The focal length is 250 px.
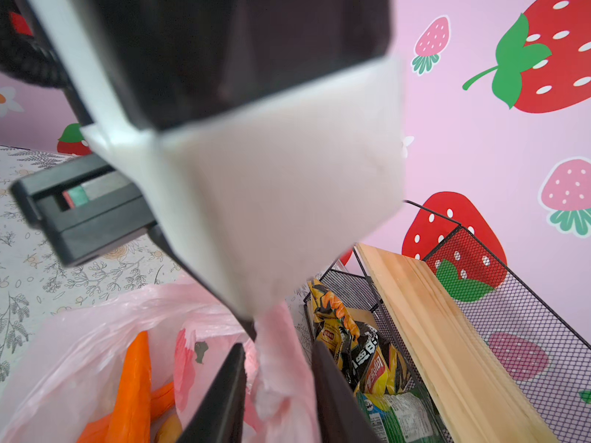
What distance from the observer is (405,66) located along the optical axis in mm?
567

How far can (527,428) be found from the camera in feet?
0.893

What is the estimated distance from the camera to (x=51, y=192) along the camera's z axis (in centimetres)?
7.1

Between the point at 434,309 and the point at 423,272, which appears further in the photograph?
the point at 423,272

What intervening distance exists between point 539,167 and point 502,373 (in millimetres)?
287

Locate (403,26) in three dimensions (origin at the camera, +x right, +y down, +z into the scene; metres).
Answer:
(0.243, -0.418, 0.576)

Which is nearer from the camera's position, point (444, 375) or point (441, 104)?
point (444, 375)

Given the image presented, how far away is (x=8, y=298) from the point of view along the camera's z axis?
0.882 feet

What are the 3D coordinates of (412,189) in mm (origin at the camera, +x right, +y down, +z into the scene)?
(245, -64, 547)

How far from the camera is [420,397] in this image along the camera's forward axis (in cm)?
36.5

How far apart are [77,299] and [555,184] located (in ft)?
2.226

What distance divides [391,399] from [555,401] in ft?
0.792

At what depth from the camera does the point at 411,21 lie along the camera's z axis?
559 millimetres

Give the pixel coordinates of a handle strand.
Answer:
[280,356]

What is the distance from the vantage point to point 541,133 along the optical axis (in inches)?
15.74

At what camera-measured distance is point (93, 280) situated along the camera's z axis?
0.328 meters

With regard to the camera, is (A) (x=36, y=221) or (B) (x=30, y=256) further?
(B) (x=30, y=256)

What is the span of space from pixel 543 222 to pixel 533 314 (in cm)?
12.8
